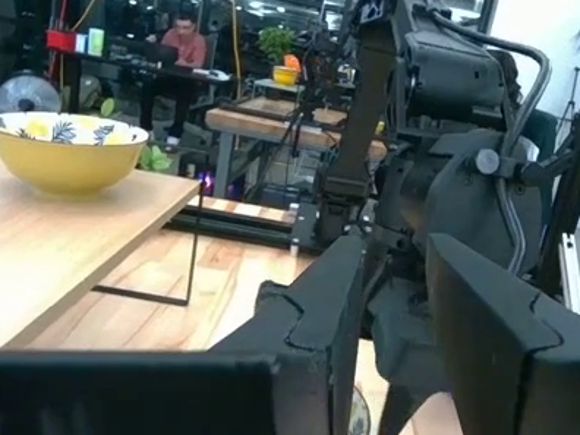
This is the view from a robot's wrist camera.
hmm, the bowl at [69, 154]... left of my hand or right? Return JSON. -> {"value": "left"}
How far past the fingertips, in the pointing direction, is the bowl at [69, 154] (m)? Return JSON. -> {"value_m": 0.242}
